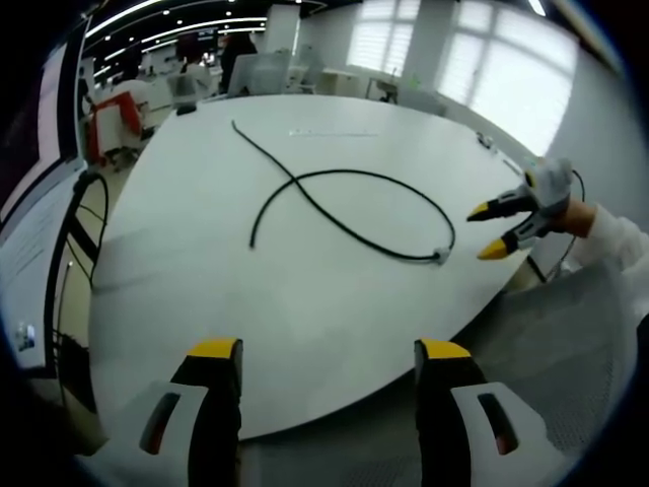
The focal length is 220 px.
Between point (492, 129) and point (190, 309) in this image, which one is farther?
point (492, 129)

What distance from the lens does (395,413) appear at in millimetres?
162

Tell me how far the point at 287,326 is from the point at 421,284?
0.609ft

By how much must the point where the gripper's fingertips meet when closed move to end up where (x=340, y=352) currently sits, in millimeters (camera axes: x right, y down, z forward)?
(10, 53, 87)

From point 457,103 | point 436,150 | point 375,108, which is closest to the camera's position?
point 436,150

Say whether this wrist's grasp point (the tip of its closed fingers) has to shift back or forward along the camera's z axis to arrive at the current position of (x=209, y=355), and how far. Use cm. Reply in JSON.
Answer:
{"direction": "back", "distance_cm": 3.5}

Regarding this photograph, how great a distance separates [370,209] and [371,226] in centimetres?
4.3

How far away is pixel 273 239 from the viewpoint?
11.19 inches

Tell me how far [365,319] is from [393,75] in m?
3.547

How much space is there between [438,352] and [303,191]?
32.1 centimetres

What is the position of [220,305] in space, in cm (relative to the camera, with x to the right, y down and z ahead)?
(-11.9, 6.8, 21.2)

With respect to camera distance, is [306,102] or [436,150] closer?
[436,150]

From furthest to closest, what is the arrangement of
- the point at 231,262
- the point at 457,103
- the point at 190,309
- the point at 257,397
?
1. the point at 457,103
2. the point at 231,262
3. the point at 190,309
4. the point at 257,397

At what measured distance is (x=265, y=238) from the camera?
28.3 cm

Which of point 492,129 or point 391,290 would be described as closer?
point 391,290

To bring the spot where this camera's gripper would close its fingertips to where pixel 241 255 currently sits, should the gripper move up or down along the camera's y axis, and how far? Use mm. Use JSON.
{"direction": "up", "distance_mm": 45}

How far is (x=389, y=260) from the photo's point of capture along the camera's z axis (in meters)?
0.294

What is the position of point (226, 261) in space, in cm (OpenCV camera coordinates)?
(-12.7, 2.1, 25.0)

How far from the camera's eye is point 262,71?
1.061 metres

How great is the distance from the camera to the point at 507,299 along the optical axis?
27.4cm

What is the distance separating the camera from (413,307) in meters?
0.249

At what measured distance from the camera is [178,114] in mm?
617

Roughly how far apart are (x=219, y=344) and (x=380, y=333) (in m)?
0.182

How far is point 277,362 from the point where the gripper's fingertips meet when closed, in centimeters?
10.5

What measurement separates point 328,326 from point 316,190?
0.240m

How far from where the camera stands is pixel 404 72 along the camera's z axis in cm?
220.2

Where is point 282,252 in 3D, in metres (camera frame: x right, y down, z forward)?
(-0.058, 0.010, 0.274)
